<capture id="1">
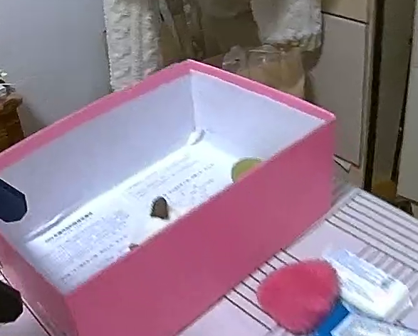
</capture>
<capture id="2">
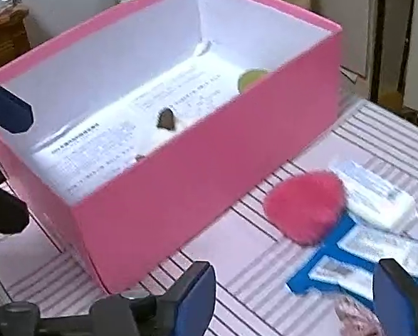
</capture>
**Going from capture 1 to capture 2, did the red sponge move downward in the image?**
no

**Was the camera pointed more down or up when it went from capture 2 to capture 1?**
up

